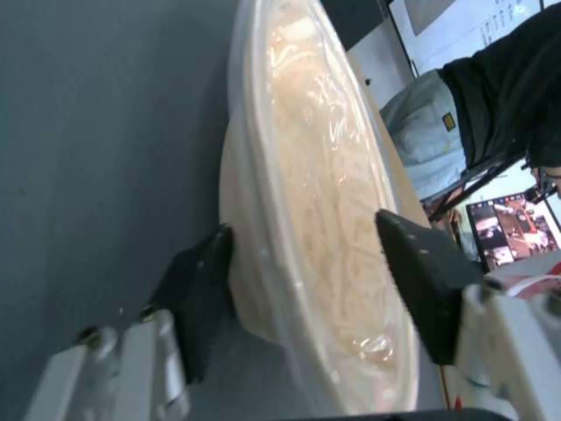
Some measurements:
<question>Is it more than 7.7 cm from the camera to the spot at pixel column 214, row 49? Answer yes or no.</question>
<answer>Yes</answer>
<question>Is the bowl at column 316, row 176 located more distant from the camera compared to the spot at pixel column 488, row 165? Answer yes or no.</question>
<answer>No</answer>
<question>closer to camera: the spot at pixel column 214, row 62 or the spot at pixel column 508, row 148?</question>
<answer>The spot at pixel column 214, row 62</answer>
<question>Need depth of the spot at pixel column 405, row 386 from the camera. Roughly is fine.</question>
<answer>14 cm</answer>
<question>Who is nearer to the camera, the spot at pixel column 82, row 254 or the spot at pixel column 489, row 134?</question>
<answer>The spot at pixel column 82, row 254</answer>
